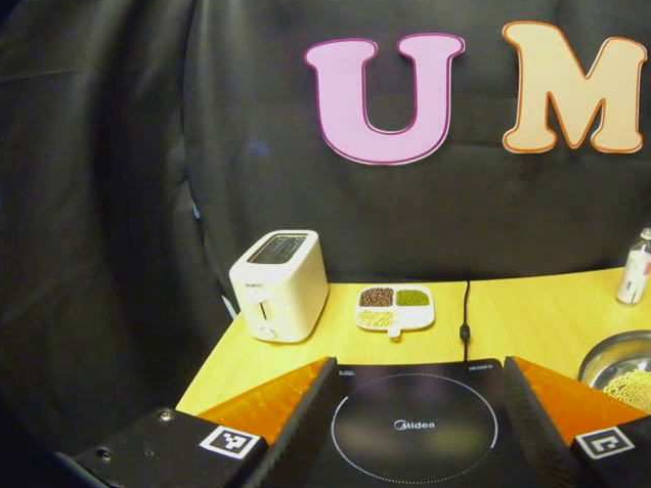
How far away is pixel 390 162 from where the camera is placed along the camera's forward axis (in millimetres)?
603

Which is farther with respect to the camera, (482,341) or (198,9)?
(198,9)

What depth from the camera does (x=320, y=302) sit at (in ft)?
2.187

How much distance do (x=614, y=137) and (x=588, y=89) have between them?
12.7 cm

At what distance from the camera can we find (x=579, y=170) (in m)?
0.478

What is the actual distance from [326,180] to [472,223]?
1.041 ft

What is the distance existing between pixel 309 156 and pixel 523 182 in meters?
0.435

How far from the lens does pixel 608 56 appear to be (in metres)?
0.335

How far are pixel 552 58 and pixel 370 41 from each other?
0.343 m

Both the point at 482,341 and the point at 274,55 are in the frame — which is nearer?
the point at 482,341

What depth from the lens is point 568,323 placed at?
0.459 meters

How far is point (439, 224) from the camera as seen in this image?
0.632 metres

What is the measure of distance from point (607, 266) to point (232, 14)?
111.8 cm

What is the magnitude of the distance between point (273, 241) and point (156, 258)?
330mm

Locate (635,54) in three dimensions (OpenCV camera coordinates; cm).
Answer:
(56.1, -42.3, 30.6)

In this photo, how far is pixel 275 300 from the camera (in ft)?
1.773

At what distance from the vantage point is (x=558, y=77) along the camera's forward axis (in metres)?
0.396

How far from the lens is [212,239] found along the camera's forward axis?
807mm

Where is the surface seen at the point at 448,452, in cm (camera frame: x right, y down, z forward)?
(10.9, 26.4, 27.1)

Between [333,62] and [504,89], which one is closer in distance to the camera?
[504,89]

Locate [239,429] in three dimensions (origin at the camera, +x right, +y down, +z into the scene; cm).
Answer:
(-3.4, 6.9, 9.1)
